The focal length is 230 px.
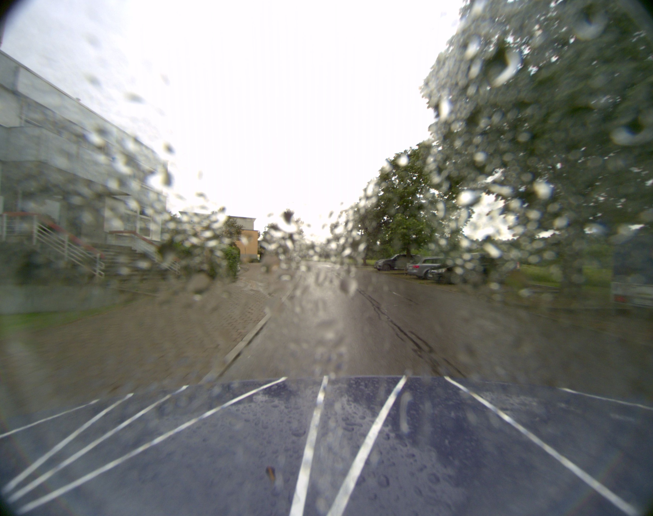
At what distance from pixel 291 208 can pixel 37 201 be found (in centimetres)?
2240

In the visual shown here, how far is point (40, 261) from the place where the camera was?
9.99 m

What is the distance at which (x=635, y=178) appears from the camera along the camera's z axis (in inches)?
167

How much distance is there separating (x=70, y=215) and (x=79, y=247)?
492 cm

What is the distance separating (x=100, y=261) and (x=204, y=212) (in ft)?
154

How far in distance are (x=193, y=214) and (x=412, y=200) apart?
48.1m

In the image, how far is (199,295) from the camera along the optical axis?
9318 millimetres

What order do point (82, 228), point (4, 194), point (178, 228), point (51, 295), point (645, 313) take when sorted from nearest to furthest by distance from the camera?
point (645, 313)
point (51, 295)
point (4, 194)
point (82, 228)
point (178, 228)

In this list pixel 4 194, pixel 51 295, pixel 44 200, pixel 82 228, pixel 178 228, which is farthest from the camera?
pixel 178 228

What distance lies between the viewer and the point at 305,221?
34.1m

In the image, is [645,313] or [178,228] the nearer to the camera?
[645,313]

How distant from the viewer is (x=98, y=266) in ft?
27.3

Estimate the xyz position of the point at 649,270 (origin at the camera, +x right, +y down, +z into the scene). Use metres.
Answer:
(6.77, 0.26, 4.90)

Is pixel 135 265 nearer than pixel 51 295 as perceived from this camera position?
No

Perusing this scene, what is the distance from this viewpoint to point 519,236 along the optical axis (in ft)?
34.0

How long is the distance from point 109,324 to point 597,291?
17.0 meters

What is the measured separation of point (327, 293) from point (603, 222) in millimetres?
9000

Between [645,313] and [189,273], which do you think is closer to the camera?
[645,313]

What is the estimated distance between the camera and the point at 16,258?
9255 mm

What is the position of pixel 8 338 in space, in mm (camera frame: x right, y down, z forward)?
(-6613, 1674, 4899)

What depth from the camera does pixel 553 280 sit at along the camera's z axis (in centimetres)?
1255

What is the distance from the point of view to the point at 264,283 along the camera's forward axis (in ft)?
45.6

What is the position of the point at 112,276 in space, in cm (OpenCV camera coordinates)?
(-849, 72, 932)
